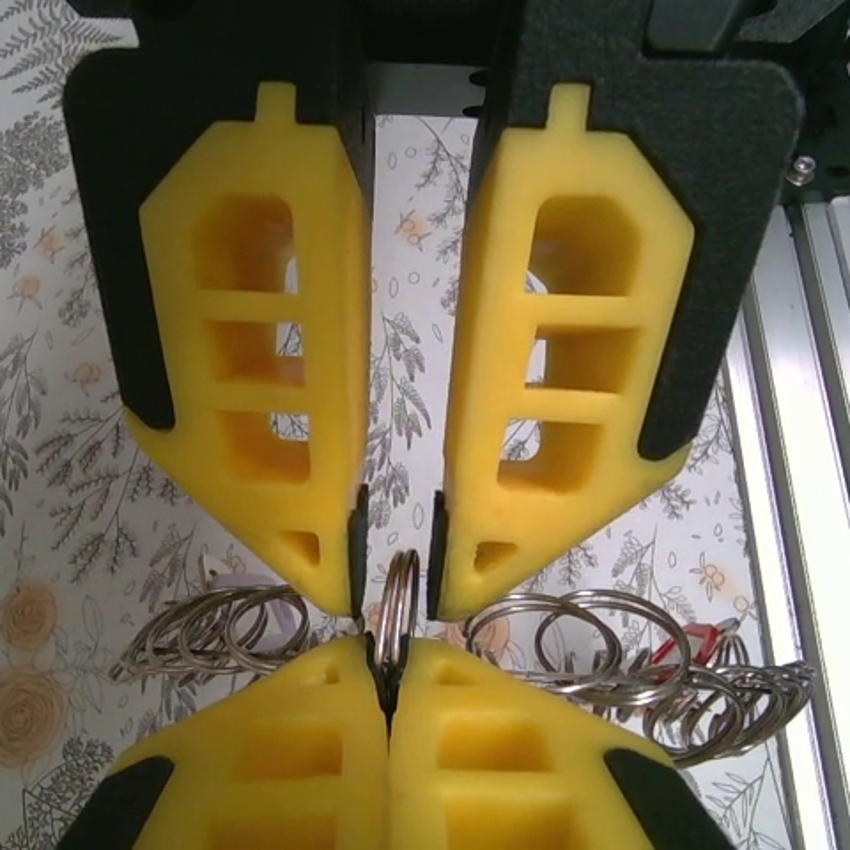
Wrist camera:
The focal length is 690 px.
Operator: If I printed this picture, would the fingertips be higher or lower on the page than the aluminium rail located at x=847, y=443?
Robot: Lower
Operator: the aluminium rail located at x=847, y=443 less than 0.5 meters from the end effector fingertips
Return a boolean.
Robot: True
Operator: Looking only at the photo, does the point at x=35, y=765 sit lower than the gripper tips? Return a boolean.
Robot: True
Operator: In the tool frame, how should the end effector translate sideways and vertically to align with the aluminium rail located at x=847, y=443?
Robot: Right 0.202 meters / down 0.064 meters
